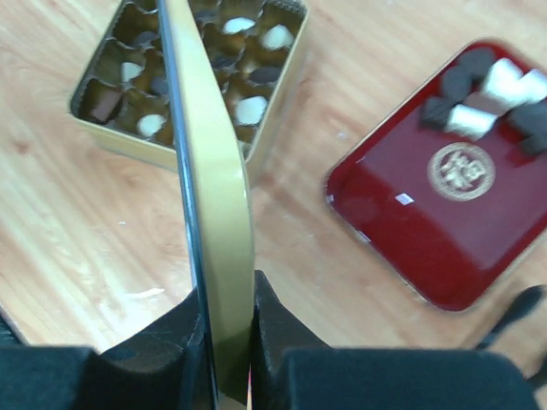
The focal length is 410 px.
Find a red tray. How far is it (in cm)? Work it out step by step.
Pixel: (451, 238)
Edge pixels: (404, 103), (539, 235)
Size in pixels = sqrt((539 - 404)**2 + (235 - 103)**2) = 189 px
Actual size ~ 16.9 cm
Distance = focal length * actual size / size in pixels = 410 * 16.9 / 189 = 36.7 cm
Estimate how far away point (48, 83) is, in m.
0.446
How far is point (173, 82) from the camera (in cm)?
9.4
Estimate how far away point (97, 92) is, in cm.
38.7
